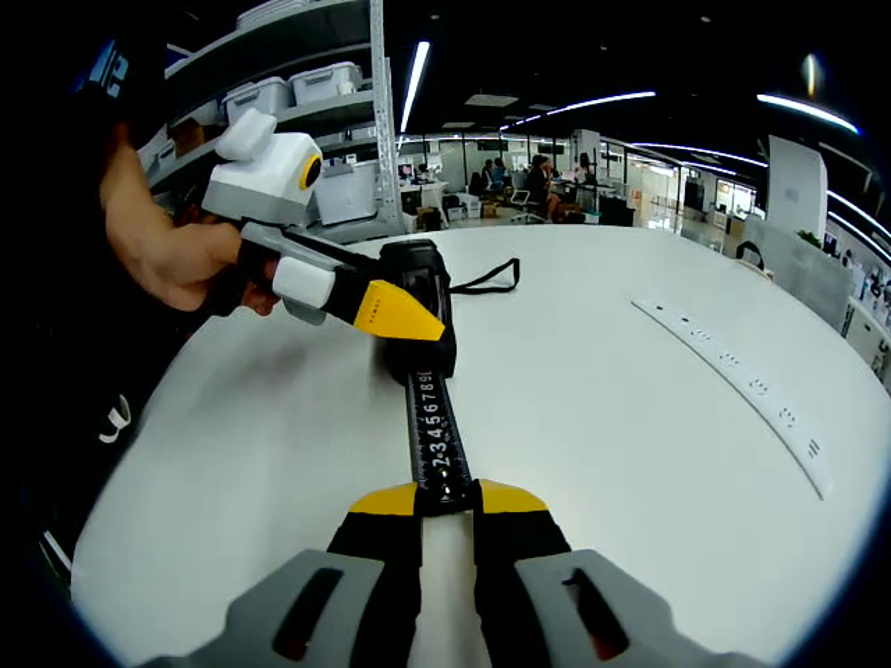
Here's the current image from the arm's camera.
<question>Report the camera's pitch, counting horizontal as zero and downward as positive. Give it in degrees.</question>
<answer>32 deg</answer>
